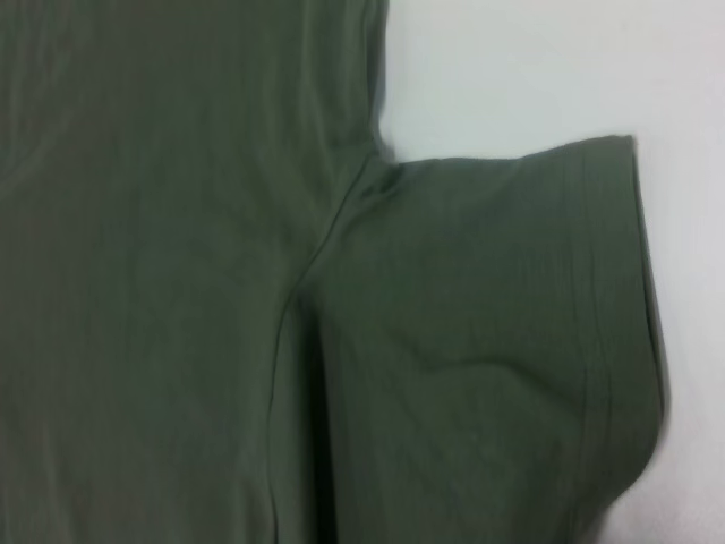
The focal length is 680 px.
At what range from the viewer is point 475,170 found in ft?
0.796

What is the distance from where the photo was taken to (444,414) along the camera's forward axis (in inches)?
8.92

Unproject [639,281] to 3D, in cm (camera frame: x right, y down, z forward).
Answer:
(8.1, 0.2, 20.8)

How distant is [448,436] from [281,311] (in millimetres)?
83

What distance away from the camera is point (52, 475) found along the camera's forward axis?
312mm

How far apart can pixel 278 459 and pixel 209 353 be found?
5.6 cm

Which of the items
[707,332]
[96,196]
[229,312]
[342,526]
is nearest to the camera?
[707,332]

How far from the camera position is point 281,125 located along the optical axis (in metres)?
0.287

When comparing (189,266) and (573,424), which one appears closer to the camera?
(573,424)

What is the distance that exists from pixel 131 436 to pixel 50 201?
5.72 inches

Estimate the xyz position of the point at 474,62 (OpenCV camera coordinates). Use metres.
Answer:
(0.038, -0.077, 0.250)

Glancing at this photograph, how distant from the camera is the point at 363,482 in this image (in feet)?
0.780

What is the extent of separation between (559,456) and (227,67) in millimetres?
219

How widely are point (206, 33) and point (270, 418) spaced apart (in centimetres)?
18.6

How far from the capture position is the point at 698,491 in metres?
0.188

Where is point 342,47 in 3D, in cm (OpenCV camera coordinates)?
(-1.1, -9.2, 28.0)

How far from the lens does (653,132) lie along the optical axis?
21.3cm

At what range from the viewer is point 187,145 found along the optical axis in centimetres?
31.5

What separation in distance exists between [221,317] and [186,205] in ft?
0.190

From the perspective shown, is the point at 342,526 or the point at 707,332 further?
the point at 342,526

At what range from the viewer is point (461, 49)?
0.833ft

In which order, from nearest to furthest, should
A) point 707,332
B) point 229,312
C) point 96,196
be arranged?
point 707,332
point 229,312
point 96,196

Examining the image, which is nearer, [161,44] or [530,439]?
[530,439]
